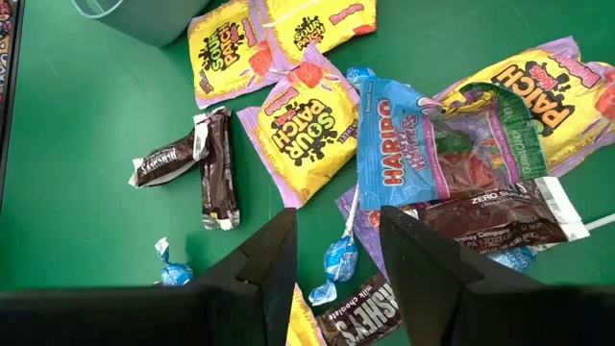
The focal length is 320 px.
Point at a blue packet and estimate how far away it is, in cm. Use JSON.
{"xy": [176, 275], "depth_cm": 21.2}
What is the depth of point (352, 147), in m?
0.185
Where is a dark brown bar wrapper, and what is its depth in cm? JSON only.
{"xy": [221, 210], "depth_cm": 21.2}
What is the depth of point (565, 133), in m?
0.154
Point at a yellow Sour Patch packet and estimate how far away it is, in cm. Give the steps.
Location: (302, 126)
Edge pixels: (265, 163), (349, 84)
Apparent span = sqrt((349 - 265)^2 + (163 - 84)^2) = 115 px
Physical span: about 7.3 cm
Distance from the camera = focal length * physical span / apparent span = 320 * 7.3 / 115 = 20.3 cm
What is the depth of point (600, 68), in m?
0.153
